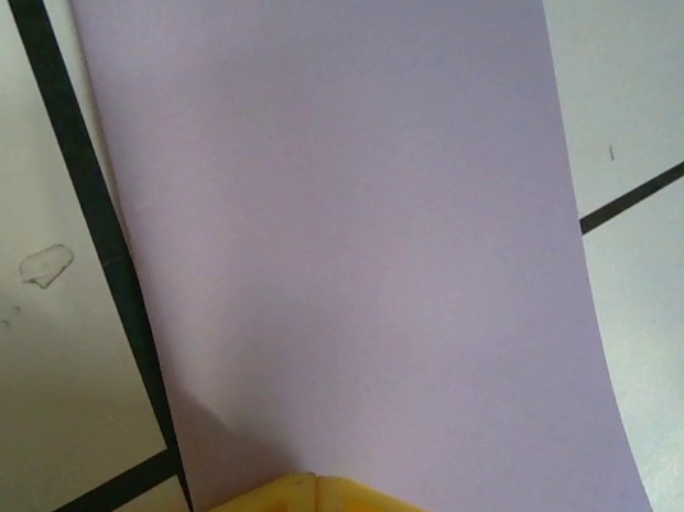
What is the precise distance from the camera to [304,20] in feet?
0.301

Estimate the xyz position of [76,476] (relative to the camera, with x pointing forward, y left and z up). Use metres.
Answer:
(0.070, 0.032, -0.027)

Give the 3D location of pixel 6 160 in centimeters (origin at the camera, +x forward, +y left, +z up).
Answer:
(6.5, 3.8, 1.1)

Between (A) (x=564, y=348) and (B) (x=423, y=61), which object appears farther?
(A) (x=564, y=348)

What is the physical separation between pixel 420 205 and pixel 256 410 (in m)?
0.046

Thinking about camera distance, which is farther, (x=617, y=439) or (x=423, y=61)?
(x=617, y=439)

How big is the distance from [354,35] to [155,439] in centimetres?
6.8

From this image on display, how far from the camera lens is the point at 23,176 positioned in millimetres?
66

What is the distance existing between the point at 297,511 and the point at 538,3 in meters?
0.111

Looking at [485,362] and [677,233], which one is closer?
[485,362]

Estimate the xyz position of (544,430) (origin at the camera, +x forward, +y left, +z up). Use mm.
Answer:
(134, -45, -39)

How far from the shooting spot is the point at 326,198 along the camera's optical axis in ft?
0.309

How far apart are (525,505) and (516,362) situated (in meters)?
0.032

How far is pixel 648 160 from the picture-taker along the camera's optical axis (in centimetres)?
16.3

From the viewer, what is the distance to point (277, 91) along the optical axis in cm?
8.9

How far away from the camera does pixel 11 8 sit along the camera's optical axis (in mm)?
66

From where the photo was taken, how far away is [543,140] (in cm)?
13.2

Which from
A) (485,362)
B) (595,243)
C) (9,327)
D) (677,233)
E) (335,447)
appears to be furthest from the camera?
(677,233)

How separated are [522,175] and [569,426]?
0.195 ft

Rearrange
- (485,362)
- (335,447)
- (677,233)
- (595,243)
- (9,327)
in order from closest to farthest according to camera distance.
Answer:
(9,327), (335,447), (485,362), (595,243), (677,233)

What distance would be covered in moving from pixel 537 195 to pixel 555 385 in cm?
4.3

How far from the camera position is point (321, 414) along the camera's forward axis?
94 millimetres

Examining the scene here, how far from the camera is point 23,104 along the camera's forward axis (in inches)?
2.61
